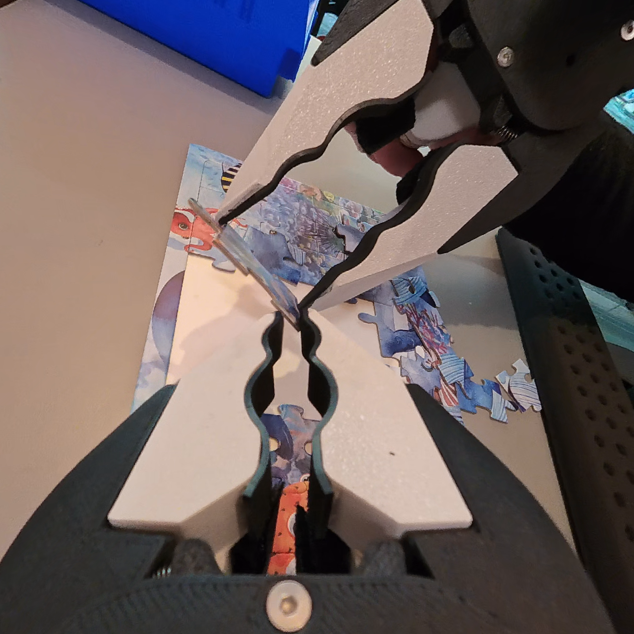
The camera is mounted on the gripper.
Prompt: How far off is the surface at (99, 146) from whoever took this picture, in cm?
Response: About 25.4 cm from the camera.

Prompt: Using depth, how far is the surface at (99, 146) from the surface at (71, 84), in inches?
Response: Estimated: 2.6 in.

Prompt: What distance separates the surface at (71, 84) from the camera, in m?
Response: Somewhere near 0.277 m.

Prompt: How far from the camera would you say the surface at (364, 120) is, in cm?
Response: It's 17.0 cm away.

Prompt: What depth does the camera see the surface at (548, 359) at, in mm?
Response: Somewhere near 329 mm.

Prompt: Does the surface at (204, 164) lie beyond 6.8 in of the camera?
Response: yes

